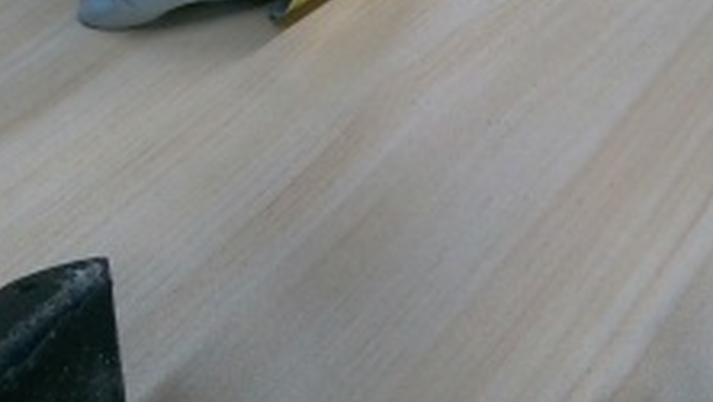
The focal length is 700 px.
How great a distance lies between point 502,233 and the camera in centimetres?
12.5

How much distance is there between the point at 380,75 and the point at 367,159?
2.1 cm

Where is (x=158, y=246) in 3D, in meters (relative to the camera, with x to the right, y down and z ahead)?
(-0.034, 0.008, 0.121)

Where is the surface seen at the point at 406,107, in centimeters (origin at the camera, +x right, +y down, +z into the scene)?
(1.0, -1.8, 14.0)

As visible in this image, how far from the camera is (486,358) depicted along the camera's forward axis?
4.39 inches

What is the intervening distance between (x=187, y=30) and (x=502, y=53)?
0.07 meters

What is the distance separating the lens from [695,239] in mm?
125

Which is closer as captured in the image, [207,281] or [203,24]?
[207,281]

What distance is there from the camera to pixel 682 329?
11.5 cm

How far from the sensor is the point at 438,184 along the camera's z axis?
0.425 ft

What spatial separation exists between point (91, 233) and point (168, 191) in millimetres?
15

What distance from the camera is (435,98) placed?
141 mm

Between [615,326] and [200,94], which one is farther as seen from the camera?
[200,94]

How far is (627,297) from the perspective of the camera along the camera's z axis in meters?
0.12

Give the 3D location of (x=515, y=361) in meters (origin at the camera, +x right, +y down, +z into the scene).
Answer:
(0.026, 0.026, 0.111)

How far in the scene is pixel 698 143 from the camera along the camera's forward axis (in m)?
0.14

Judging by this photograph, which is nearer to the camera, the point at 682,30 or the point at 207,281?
the point at 207,281

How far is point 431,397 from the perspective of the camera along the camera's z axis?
0.354ft

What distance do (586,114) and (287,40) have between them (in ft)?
0.21

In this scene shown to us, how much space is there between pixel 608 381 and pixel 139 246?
3.21 inches
